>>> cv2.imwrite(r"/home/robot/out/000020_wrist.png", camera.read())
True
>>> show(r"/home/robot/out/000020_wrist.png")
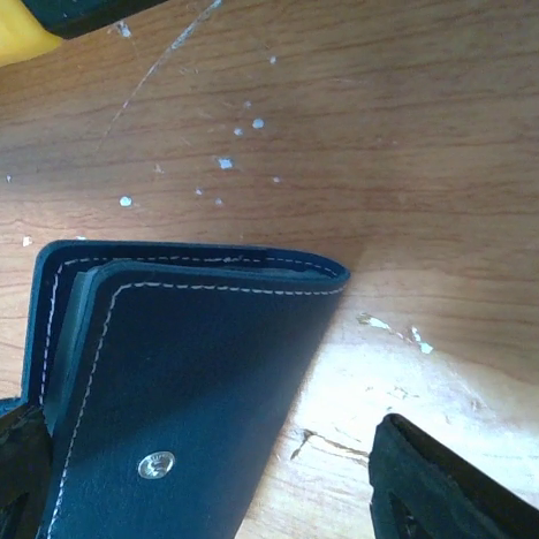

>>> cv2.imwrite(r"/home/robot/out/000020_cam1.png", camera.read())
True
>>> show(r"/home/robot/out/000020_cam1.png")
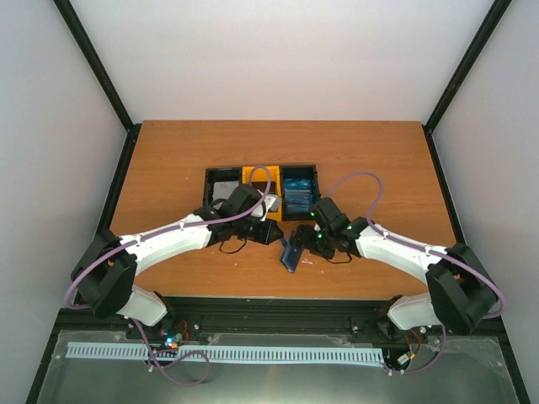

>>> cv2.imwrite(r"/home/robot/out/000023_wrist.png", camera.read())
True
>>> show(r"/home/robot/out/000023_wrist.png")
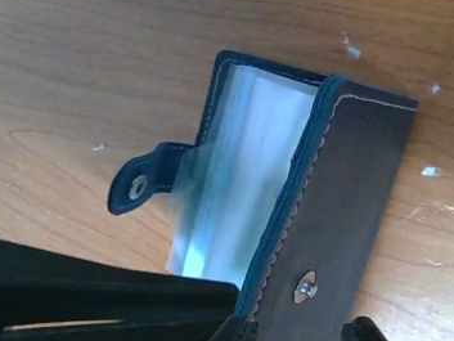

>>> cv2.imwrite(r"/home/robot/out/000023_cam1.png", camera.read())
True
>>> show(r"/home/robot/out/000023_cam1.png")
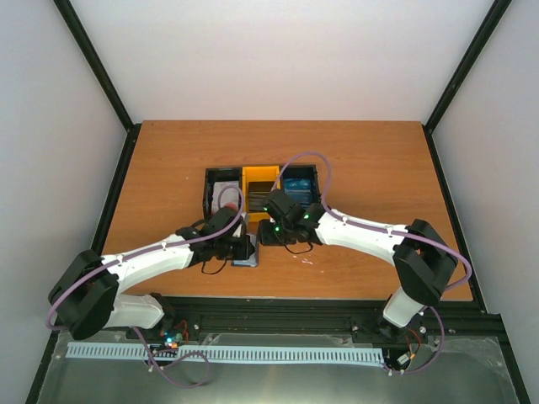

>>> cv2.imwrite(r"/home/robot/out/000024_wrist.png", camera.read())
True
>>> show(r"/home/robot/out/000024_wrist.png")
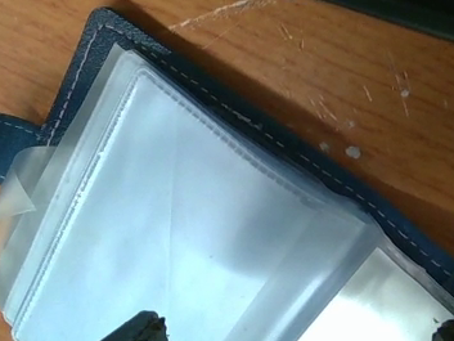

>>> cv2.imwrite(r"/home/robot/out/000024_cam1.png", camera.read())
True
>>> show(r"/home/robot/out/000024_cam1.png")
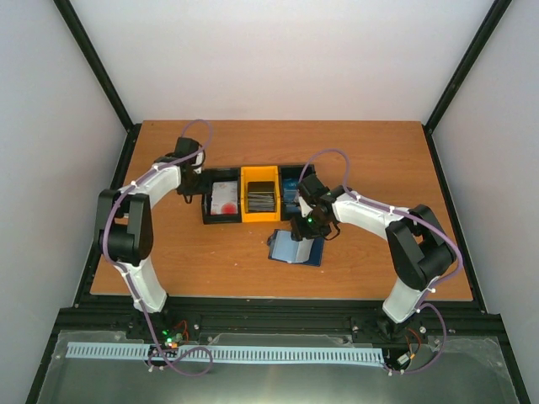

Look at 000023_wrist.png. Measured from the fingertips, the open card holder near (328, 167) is 46 millimeters away.
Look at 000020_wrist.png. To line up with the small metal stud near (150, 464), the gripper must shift left.
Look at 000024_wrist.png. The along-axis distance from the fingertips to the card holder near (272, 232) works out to 21 millimeters.
